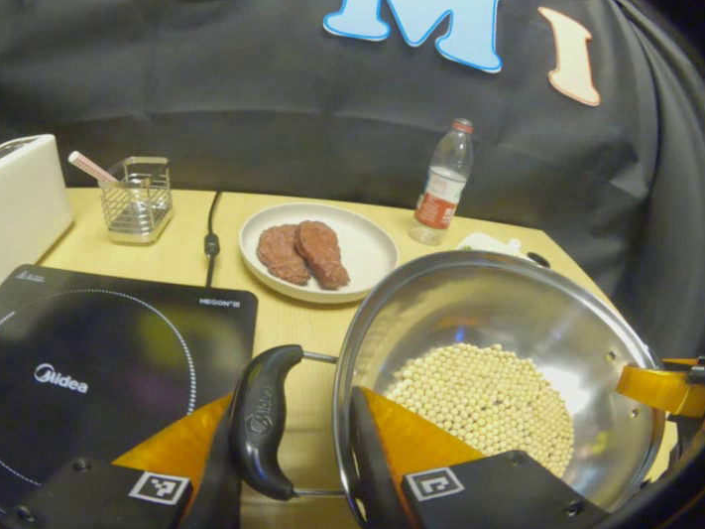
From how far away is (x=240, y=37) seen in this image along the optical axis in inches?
14.17

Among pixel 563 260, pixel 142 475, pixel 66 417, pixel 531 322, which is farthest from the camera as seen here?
pixel 563 260

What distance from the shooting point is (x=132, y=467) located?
0.192 ft

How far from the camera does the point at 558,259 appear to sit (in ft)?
1.950

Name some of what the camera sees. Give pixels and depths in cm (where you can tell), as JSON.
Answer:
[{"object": "black induction cooktop", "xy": [82, 372], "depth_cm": 14.8}, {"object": "power cord", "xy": [210, 237]}, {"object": "wire holder", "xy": [135, 198]}]

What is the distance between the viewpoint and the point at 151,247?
0.363 m

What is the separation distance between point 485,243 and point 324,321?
351mm

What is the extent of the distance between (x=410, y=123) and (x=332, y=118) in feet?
0.466

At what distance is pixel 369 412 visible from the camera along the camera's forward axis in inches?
4.58

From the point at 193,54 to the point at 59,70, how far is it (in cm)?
26.6

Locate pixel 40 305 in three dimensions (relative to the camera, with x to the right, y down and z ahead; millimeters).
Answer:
(-269, 44, 174)

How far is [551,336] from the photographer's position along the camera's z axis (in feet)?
0.829

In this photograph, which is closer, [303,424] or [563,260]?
[303,424]

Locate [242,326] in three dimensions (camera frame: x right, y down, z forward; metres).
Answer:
(-0.086, 0.056, 0.236)

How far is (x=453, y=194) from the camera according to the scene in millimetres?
461

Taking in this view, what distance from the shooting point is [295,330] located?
0.312 metres

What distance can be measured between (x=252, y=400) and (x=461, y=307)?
192 mm

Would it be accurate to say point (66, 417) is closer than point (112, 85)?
Yes
